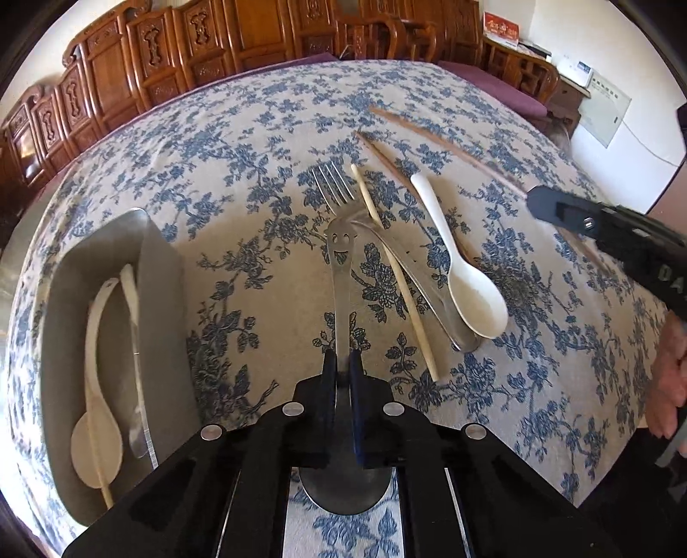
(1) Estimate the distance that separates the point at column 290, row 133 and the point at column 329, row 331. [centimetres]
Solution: approx 23.5 centimetres
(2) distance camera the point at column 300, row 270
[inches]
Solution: Looks like 6.9 inches.
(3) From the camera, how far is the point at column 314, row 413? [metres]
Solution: 0.079 metres, roughly.
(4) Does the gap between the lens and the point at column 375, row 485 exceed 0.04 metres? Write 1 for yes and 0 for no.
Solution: 1
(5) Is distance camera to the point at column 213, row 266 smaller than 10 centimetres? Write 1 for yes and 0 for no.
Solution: 0
